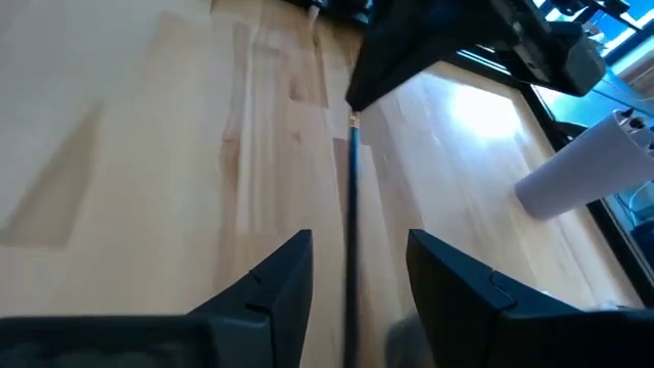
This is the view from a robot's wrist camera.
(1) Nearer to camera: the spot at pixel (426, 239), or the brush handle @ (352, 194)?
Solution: The spot at pixel (426, 239), by the look of it.
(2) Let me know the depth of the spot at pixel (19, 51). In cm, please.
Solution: I'd estimate 23.8 cm.
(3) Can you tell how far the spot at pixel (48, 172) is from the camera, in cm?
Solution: 20.4 cm or so.
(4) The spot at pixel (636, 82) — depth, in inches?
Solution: Maybe 156.8 in.
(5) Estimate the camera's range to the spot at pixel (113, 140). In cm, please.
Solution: 23.3 cm.
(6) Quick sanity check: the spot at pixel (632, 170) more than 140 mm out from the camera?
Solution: Yes
